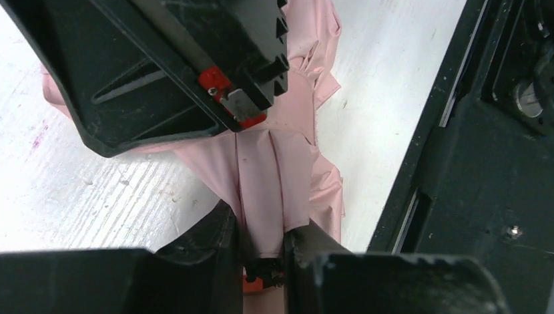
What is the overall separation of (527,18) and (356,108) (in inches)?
7.06

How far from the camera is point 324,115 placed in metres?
0.187

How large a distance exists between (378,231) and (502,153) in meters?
0.129

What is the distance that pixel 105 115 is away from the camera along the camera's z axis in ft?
0.356

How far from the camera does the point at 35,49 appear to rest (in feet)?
0.264

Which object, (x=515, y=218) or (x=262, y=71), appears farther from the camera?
(x=515, y=218)

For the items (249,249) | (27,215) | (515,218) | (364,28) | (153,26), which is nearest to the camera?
(153,26)

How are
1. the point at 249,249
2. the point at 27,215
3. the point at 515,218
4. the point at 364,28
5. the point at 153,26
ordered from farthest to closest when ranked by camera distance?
the point at 515,218, the point at 364,28, the point at 27,215, the point at 249,249, the point at 153,26

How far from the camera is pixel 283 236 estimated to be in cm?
8.4

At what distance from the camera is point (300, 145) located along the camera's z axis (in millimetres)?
113

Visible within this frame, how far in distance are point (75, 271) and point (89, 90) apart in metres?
0.087

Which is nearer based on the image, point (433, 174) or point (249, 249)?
point (249, 249)

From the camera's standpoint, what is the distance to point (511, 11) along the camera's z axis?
240 millimetres

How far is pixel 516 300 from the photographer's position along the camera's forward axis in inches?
8.57

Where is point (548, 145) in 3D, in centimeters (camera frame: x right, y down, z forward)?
(22.9, -0.9, 24.2)

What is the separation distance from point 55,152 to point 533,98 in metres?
0.337

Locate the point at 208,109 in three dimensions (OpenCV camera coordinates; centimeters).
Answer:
(-1.8, -1.2, 7.6)

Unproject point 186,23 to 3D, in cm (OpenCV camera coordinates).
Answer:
(-1.8, -2.6, 5.6)

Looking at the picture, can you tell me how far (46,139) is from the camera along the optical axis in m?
0.141

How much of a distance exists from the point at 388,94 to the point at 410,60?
0.034 meters

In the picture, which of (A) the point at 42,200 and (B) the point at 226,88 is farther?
(A) the point at 42,200

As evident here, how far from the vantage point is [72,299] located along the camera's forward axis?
0.098 feet

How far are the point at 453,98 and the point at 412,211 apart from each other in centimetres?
9.6
